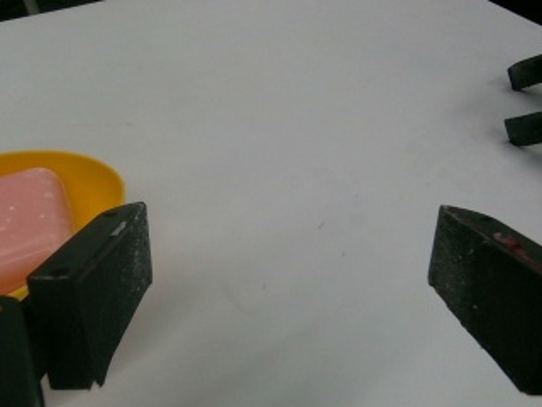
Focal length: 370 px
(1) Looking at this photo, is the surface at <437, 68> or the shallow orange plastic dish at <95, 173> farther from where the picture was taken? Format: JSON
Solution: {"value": "surface at <437, 68>"}
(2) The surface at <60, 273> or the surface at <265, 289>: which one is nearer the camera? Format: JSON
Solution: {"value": "surface at <60, 273>"}
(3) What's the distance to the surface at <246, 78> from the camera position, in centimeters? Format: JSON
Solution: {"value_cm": 31}
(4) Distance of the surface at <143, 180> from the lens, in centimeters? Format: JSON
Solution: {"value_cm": 23}
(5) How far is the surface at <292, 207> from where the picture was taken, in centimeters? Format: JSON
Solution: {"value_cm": 23}
